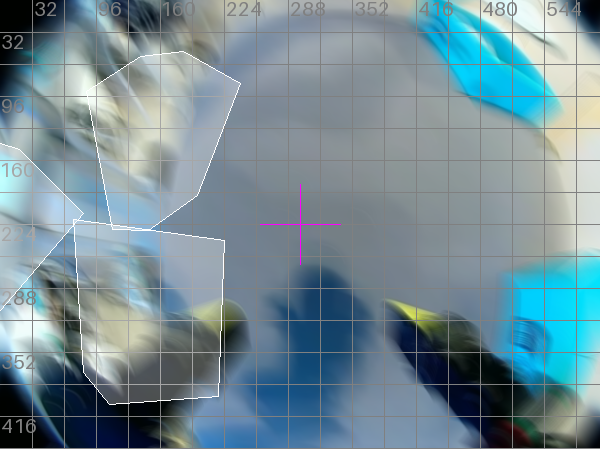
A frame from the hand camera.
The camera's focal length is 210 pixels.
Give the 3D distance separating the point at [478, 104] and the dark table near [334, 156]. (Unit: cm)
40.1cm
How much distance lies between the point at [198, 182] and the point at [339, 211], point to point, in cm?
24.2cm
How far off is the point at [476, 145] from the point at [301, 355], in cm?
48.5cm
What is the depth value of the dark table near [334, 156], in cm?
31.2cm
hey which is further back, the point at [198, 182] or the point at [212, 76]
the point at [212, 76]
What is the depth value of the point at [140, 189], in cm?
58.4cm
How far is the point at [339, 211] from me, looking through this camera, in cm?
29.5cm
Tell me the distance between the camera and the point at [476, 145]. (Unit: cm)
28.7cm
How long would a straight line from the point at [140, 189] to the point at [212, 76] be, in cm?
45.3cm
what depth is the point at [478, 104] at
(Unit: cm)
30.4cm
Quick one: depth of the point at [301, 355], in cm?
26.3cm
